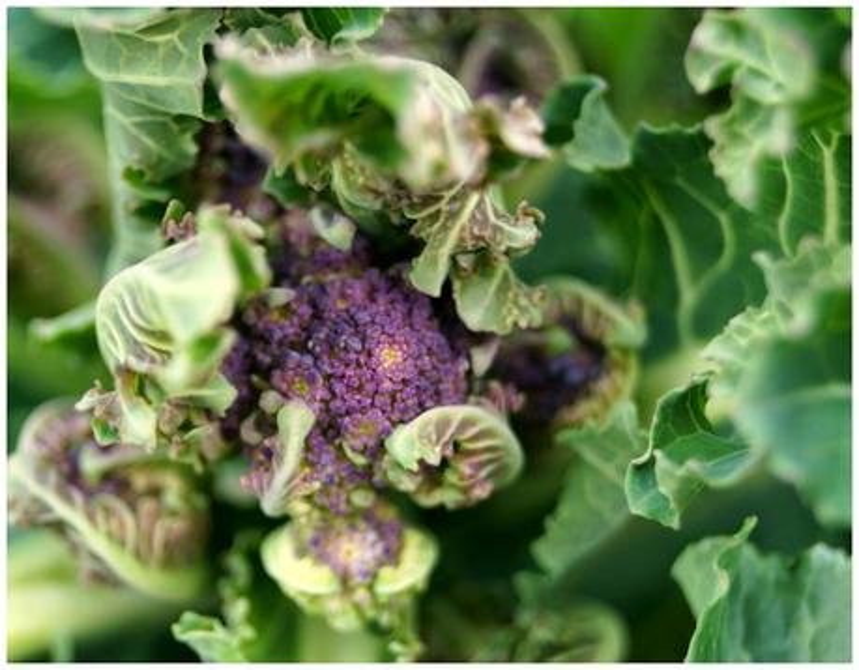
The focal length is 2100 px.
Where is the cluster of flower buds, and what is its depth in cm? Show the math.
Position in the image: (358, 423)
Edge pixels: (313, 214), (384, 622)
Size in the image = sqrt((384 - 313)**2 + (622 - 214)**2) = 414 px
Physical size ~ 9.6 cm
Distance from the camera = focal length * physical size / size in the image = 2100 * 9.6 / 414 = 48.7 cm
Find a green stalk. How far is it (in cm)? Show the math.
Position in the image: (66, 601)
Edge pixels: (8, 586), (167, 624)
Size in the image = sqrt((167 - 8)**2 + (624 - 586)**2) = 163 px
Physical size ~ 4.5 cm
Distance from the camera = focal length * physical size / size in the image = 2100 * 4.5 / 163 = 58.0 cm
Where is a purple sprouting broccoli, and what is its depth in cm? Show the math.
Position in the image: (339, 365)
Edge pixels: (320, 508), (358, 238)
Size in the image = sqrt((358 - 320)**2 + (508 - 238)**2) = 273 px
Physical size ~ 6.3 cm
Distance from the camera = focal length * physical size / size in the image = 2100 * 6.3 / 273 = 48.5 cm
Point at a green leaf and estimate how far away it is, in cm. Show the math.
Position in the image: (395, 158)
Edge pixels: (227, 42), (538, 296)
Size in the image = sqrt((538 - 227)**2 + (296 - 42)**2) = 402 px
Physical size ~ 8.4 cm
Distance from the camera = focal length * physical size / size in the image = 2100 * 8.4 / 402 = 43.9 cm
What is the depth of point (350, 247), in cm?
49.4
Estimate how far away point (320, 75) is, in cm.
42.8
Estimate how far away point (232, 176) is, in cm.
52.5
